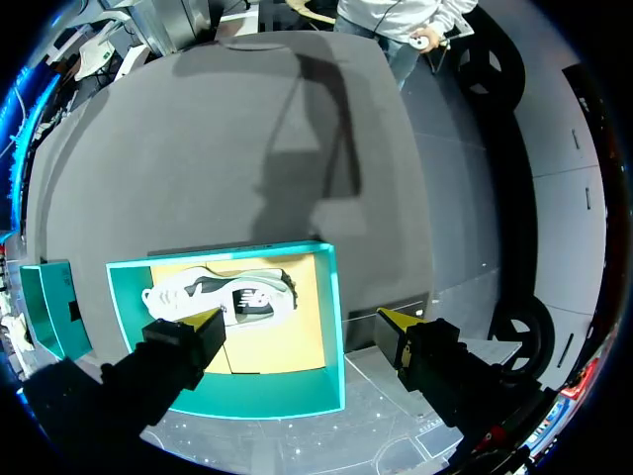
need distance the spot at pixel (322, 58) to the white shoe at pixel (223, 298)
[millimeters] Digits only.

594

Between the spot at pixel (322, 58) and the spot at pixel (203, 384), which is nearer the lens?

spot at pixel (203, 384)

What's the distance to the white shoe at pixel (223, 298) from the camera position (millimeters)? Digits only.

286

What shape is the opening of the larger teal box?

Roughly rectangular

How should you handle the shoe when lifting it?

Grip it gently, without crushing it

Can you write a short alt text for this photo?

A robot's two black and yellow gripper fingers reach toward a white sneaker in an open teal box beside a grey table.

